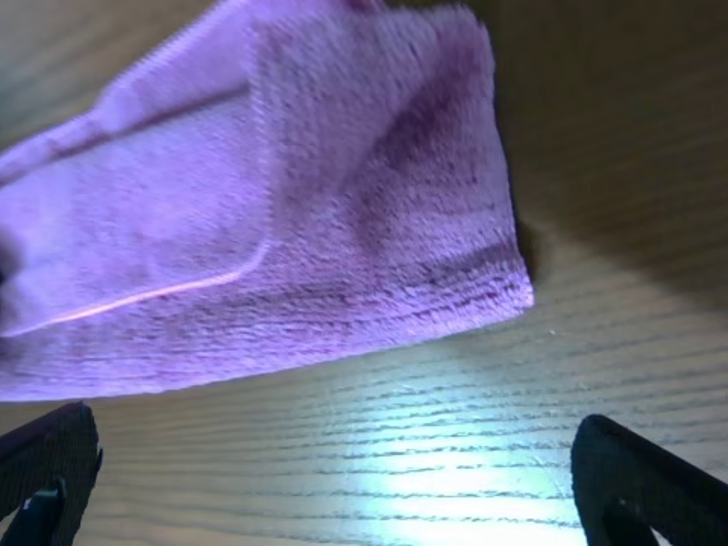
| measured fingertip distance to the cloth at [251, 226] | 10.5 centimetres |
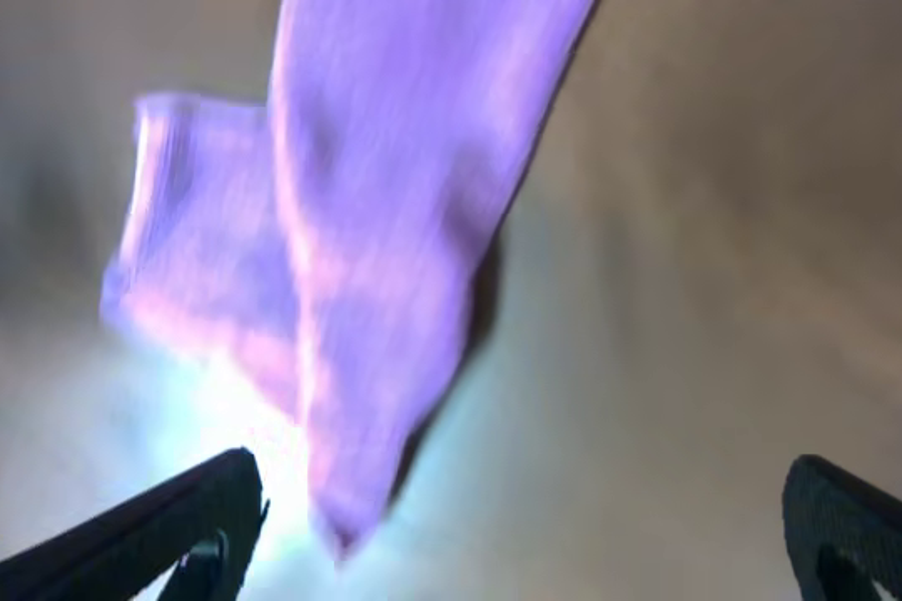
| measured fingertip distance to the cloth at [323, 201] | 18.8 centimetres |
